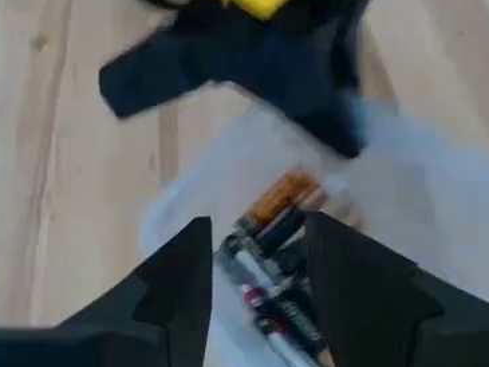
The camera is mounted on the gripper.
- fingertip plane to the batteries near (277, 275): 10 cm
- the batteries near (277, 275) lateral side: Right
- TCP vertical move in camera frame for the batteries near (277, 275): Down
